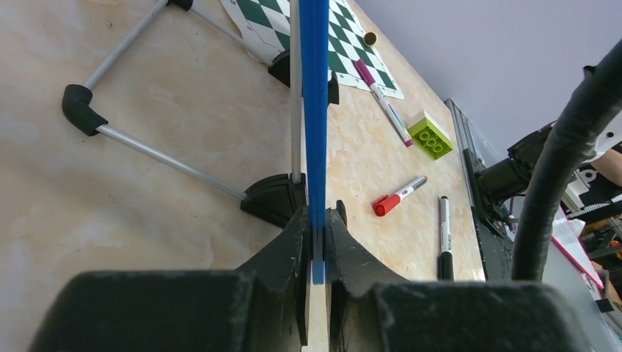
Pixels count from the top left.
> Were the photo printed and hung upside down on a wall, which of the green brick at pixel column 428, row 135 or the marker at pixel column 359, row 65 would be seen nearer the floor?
the marker
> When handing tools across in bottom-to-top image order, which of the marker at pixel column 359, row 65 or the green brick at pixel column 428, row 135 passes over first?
the green brick
